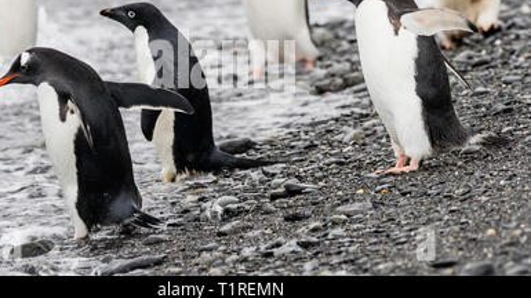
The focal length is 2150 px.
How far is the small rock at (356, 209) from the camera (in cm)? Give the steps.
Endpoints: (336, 212), (372, 205)
Physical size ≈ 16.6 cm
Size in pixels = √((372 − 336)² + (212 − 205)²) = 37 px
Depth = focal length × physical size / size in pixels = 2150 × 16.6 / 37 = 964.6 cm
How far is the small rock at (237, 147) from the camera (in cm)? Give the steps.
Endpoints: (218, 148), (256, 144)
Physical size ≈ 23.2 cm
Size in pixels = √((256 − 218)² + (148 − 144)²) = 38 px
Depth = focal length × physical size / size in pixels = 2150 × 23.2 / 38 = 1312.6 cm
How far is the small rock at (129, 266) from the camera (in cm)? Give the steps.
Endpoints: (93, 271), (165, 259)
Physical size ≈ 30.9 cm
Size in pixels = √((165 − 93)² + (271 − 259)²) = 73 px
Depth = focal length × physical size / size in pixels = 2150 × 30.9 / 73 = 910.1 cm
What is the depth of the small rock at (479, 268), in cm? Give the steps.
Endpoints: (461, 269), (495, 269)
Physical size ≈ 11.9 cm
Size in pixels = 495 − 461 = 34 px
Depth = focal length × physical size / size in pixels = 2150 × 11.9 / 34 = 752.5 cm
